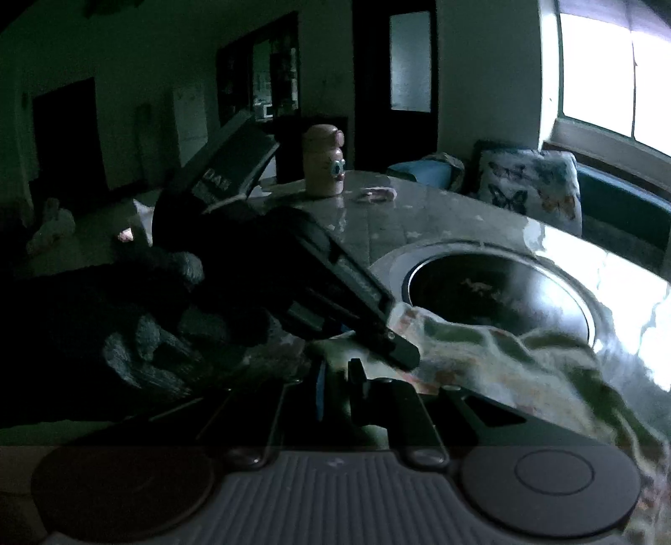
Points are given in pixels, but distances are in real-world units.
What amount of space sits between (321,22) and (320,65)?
50.2 cm

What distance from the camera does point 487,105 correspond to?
164.5cm

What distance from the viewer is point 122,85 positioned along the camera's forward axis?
2889 mm

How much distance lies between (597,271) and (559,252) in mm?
79

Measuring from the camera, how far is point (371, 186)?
717 millimetres

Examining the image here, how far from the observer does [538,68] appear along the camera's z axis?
1.257 m

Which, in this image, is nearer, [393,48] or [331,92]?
[393,48]

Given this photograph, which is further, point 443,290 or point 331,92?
point 331,92

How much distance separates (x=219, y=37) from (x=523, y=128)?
177.39 inches

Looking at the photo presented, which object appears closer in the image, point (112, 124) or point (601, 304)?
point (601, 304)

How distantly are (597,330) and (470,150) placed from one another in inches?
79.86

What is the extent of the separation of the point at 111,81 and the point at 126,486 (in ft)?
16.637

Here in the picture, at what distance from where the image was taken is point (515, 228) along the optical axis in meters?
0.510

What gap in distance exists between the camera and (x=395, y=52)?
2220 millimetres

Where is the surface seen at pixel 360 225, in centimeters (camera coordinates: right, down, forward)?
(4.2, -10.6, 50.5)

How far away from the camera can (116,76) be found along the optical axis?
2761mm

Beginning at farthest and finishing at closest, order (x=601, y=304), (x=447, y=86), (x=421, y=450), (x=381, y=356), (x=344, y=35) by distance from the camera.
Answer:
(x=344, y=35) > (x=447, y=86) > (x=601, y=304) > (x=381, y=356) > (x=421, y=450)

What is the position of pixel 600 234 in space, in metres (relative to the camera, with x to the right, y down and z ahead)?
(1.510, -0.319, 1.274)

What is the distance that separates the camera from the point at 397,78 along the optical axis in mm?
2367

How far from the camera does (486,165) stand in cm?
153.3

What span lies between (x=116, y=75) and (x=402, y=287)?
4957 mm

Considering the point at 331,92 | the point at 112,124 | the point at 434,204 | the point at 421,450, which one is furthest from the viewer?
the point at 112,124

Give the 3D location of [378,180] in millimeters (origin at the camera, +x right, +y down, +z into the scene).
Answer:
(113, -287, 776)
